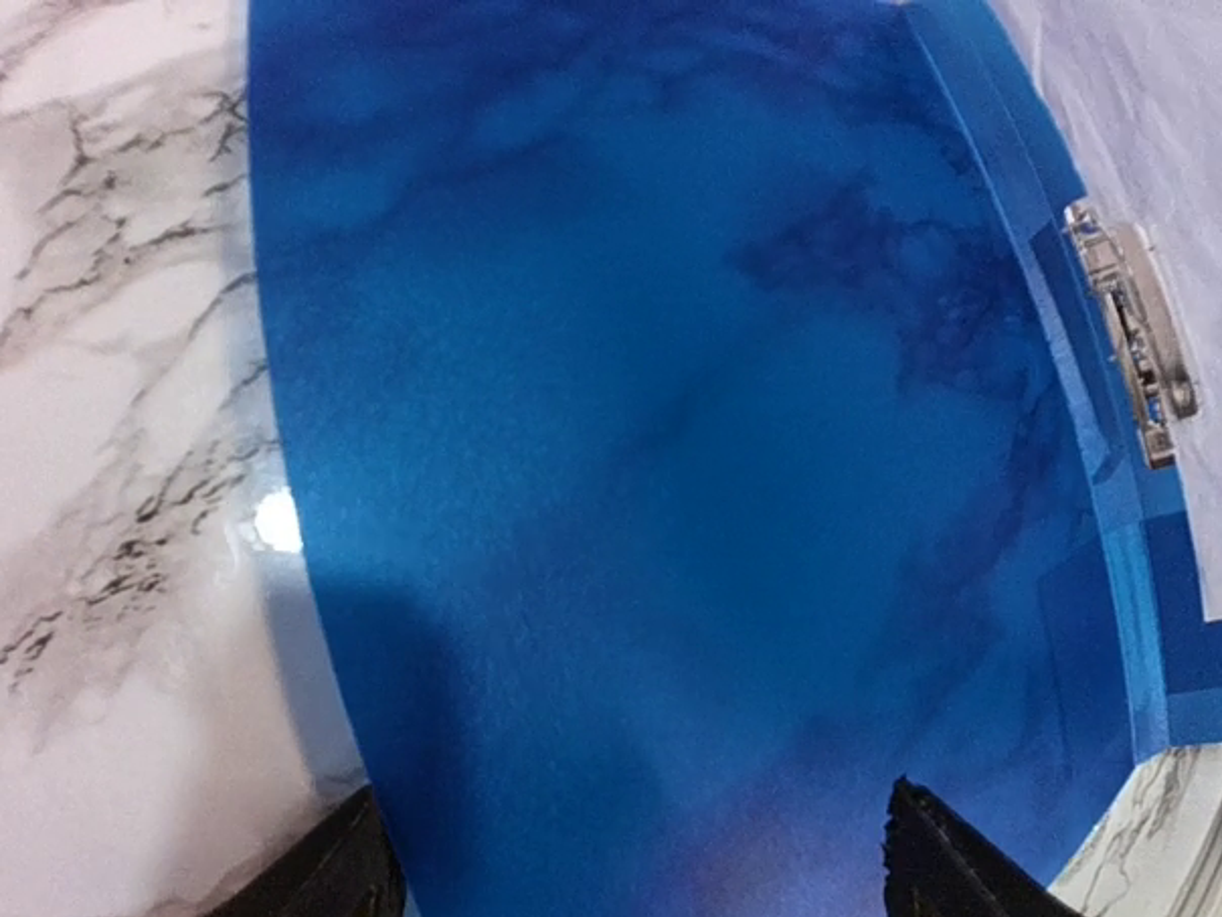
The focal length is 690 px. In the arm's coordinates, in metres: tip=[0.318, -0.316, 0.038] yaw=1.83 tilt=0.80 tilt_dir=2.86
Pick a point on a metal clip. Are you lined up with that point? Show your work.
Metal clip: at (1125, 288)
Spot straight below the gripper: (587, 801)
Gap right in the picture ≈ 0.173 m
Gap up in the picture ≈ 0.133 m
Picture right, in the arm's axes = (cos(yaw), sin(yaw)) = (cos(1.83), sin(1.83)) = (-0.256, 0.967)
Picture up, in the arm's axes = (-sin(yaw), cos(yaw)) = (-0.967, -0.256)
Move = gap right × picture right + gap up × picture up = 0.173 × (-0.256, 0.967) + 0.133 × (-0.967, -0.256) = (-0.173, 0.133) m
New position = tip + move = (0.318, -0.316) + (-0.173, 0.133) = (0.145, -0.183) m
Distance to move = √((-0.173)² + 0.133²) = 0.218 m
Lined up (within 0.02 m)? 0.218 ≥ 0.02, so no
